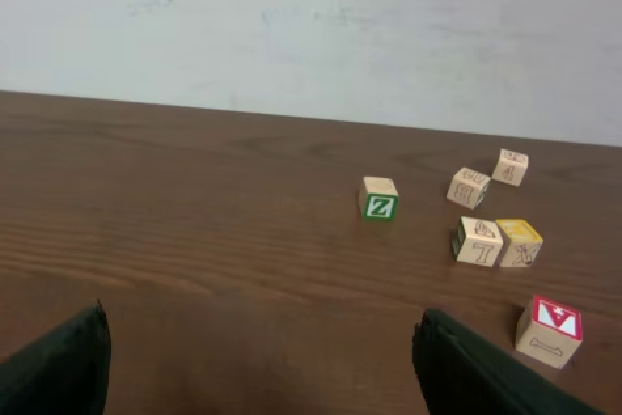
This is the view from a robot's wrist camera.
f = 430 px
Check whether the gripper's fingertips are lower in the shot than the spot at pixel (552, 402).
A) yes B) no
B
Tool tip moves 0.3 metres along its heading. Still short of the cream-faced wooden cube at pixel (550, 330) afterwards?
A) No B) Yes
A
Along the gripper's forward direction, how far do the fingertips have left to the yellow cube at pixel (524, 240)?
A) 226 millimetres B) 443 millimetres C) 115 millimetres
A
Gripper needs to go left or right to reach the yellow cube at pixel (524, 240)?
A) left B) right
B
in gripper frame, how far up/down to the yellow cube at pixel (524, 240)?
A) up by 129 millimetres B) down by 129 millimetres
B
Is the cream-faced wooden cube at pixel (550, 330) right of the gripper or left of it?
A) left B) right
B
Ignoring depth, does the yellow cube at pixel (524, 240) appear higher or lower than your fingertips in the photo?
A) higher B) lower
A
